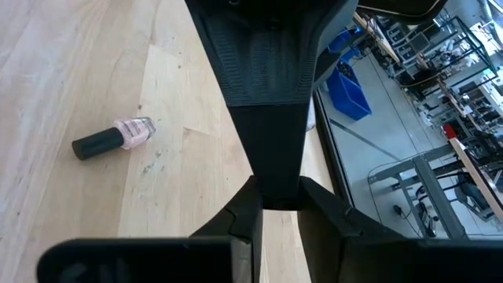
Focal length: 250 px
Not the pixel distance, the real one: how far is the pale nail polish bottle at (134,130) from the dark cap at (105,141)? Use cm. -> 2.3 centimetres
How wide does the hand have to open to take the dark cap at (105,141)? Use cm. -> 1.5 centimetres
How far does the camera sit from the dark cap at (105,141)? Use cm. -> 18.6 centimetres
